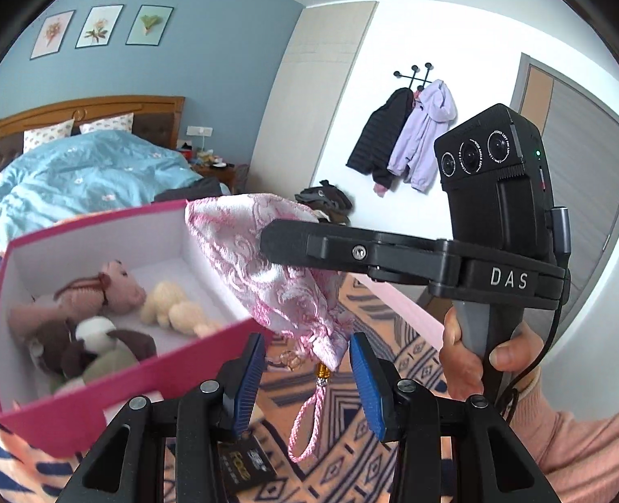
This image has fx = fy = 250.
Could you tell me how far apart point column 300, row 175 and point column 121, row 267 really are?
Answer: ~6.4ft
How far is point column 281, row 173 from where the picture was taken?
Answer: ~7.3ft
Give the range difference of point column 300, row 175 relative to point column 423, row 110.
Answer: ~2.9ft
Estimate the camera's range to point column 455, row 89.
Answer: ~3.6ft
Is the distance from the camera to point column 121, row 267 greater than the distance to point column 267, row 64? Write 1 for yes and 0 for no.
Answer: 0
